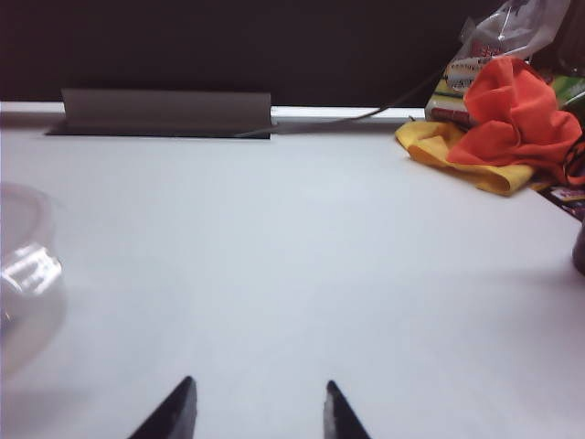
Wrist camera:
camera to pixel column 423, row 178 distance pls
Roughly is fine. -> About 57 cm.
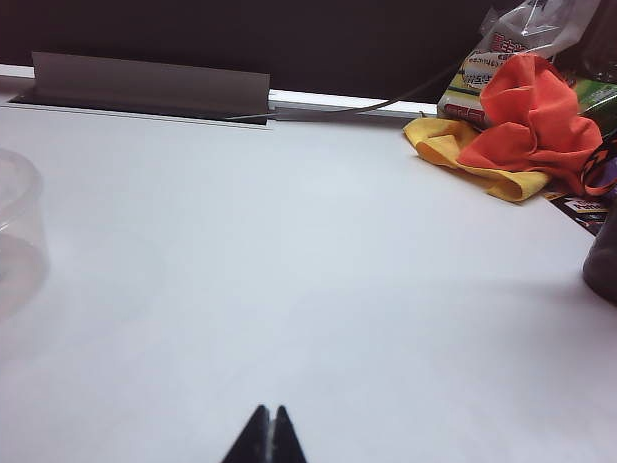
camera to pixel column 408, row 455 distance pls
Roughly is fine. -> About 25 cm.
